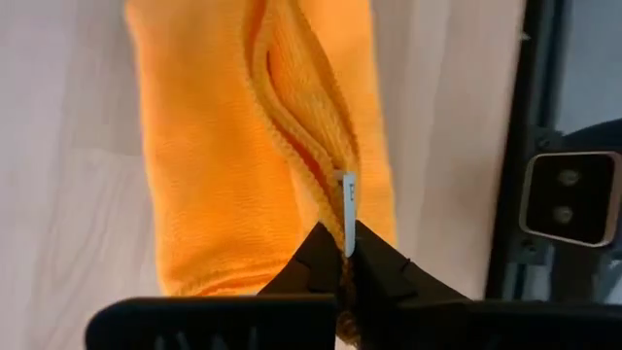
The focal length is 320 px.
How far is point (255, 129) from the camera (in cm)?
14.9
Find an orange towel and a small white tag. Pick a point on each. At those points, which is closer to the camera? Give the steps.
Orange towel: pixel (210, 166), depth ≈ 14.8 cm
Small white tag: pixel (347, 210), depth ≈ 9.5 cm
Comparison: 9.5 < 14.8
Closer: small white tag
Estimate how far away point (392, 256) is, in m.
0.074
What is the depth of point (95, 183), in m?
0.151
